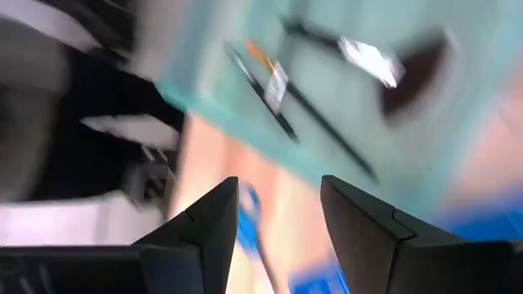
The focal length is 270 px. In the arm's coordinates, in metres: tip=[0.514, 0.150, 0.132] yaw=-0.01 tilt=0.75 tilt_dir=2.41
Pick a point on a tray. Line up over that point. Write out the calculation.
Tray: at (212, 49)
Where the gripper would land: (364, 183)
Offset right in the image ≈ -0.150 m
Offset up in the image ≈ 0.145 m
Image right, in the arm's axes = (cos(yaw), sin(yaw)) = (cos(-0.01), sin(-0.01)) = (1.000, -0.010)
Image up, in the arm's axes = (-sin(yaw), cos(yaw)) = (0.010, 1.000)
Move = offset right × image right + offset up × image up = -0.150 × (1.000, -0.010) + 0.145 × (0.010, 1.000) = (-0.149, 0.146) m
New position = tip + move = (0.514, 0.150) + (-0.149, 0.146) = (0.365, 0.296) m
Length of the move = √((-0.149)² + 0.146²) = 0.209 m
Lined up before moving (within 0.02 m)? 0.209 ≥ 0.02, so no
